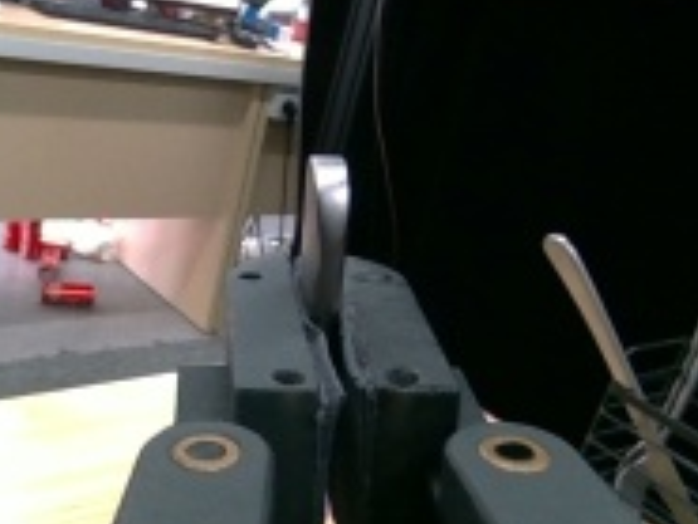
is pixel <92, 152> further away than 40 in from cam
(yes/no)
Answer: yes
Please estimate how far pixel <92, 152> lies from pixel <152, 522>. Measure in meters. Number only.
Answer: 1.795
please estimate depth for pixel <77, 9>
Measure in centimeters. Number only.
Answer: 188.7
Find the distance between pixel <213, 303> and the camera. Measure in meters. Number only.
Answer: 2.172
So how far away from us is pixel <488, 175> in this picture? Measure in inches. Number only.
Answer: 61.0
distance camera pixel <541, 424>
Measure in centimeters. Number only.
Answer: 151.5
